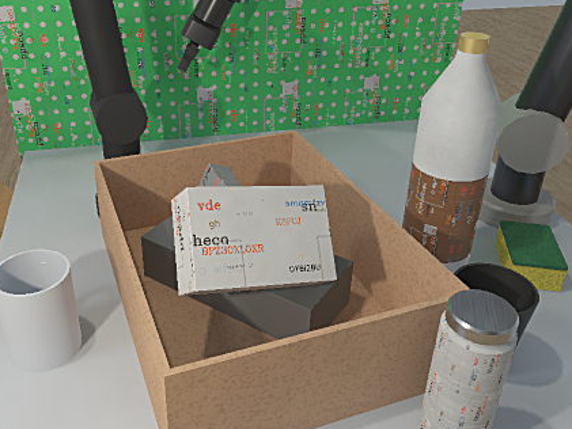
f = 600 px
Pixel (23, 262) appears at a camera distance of 63.5 centimetres.
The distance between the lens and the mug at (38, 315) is 58.8 centimetres.
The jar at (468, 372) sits 51.6 centimetres from the camera.
